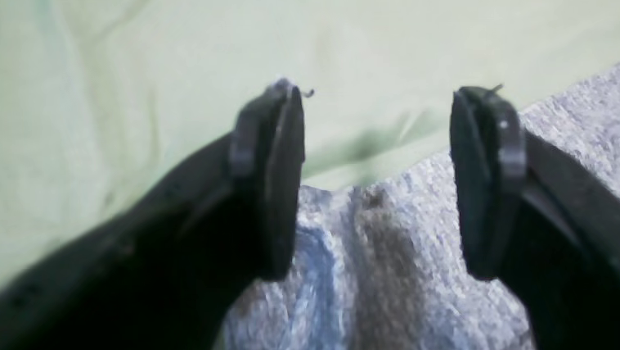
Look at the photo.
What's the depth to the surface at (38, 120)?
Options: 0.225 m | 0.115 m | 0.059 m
0.225 m
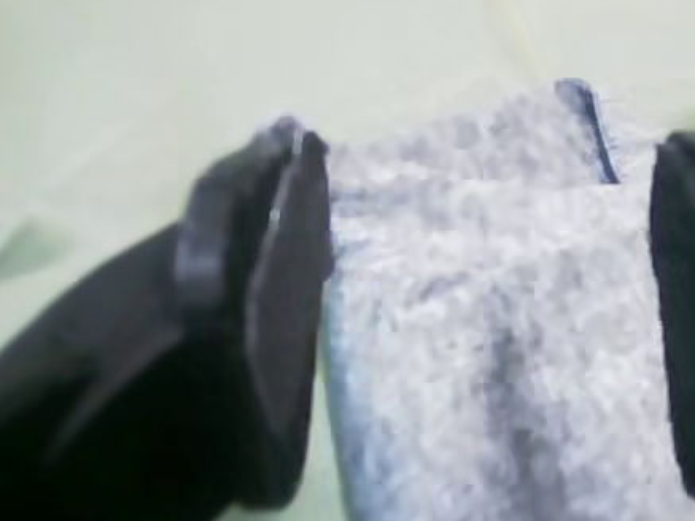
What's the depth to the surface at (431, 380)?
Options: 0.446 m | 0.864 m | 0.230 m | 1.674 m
0.230 m
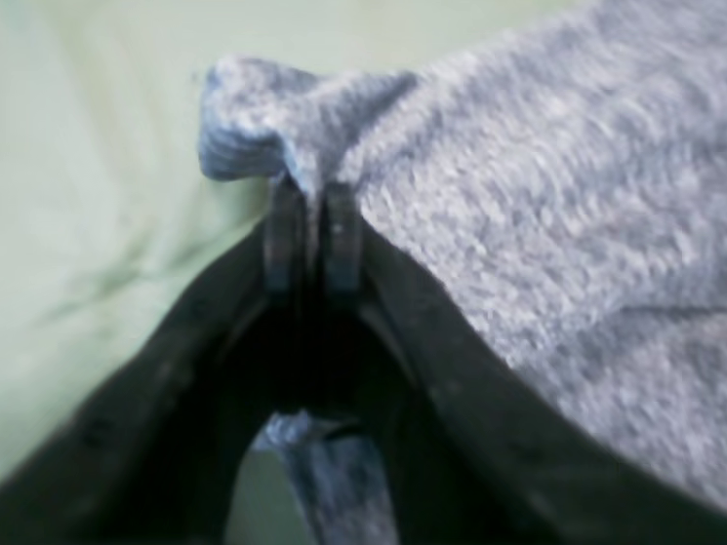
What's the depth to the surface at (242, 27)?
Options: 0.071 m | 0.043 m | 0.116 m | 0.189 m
0.189 m
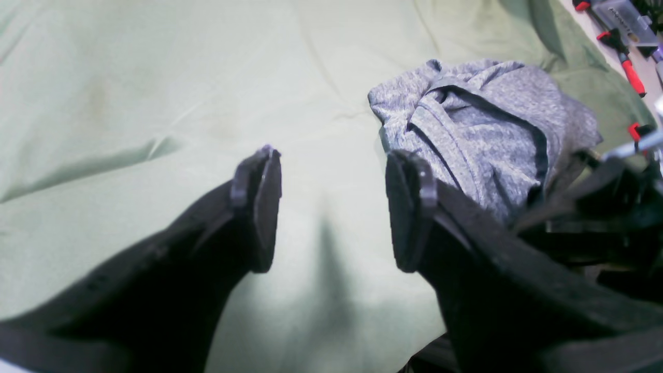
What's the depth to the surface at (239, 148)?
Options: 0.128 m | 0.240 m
0.240 m
